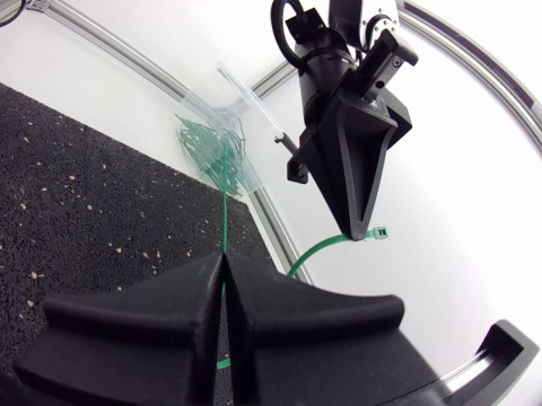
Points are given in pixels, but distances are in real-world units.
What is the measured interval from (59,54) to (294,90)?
2.161ft

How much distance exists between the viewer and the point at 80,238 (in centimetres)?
16.8

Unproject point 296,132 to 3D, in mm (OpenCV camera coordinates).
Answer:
(77, -201, 718)

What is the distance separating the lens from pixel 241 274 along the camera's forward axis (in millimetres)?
76

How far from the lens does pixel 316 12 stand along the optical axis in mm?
194

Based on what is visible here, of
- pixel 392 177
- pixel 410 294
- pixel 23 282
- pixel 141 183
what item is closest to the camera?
pixel 23 282

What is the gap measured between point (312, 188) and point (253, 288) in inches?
23.85

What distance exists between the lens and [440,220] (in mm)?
492

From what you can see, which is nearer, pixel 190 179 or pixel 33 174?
pixel 33 174

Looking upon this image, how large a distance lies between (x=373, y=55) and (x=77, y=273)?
0.845 ft

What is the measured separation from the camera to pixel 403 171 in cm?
55.7

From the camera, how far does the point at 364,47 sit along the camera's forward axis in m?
0.200

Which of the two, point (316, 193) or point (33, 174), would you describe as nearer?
point (33, 174)

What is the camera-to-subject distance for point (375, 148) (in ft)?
0.532

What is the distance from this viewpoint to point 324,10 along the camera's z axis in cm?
63.3

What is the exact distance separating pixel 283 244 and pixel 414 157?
385 mm

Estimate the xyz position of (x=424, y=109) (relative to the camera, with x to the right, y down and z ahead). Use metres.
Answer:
(0.412, -0.231, 0.556)

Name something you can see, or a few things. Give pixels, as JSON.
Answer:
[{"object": "strap", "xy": [225, 226]}]
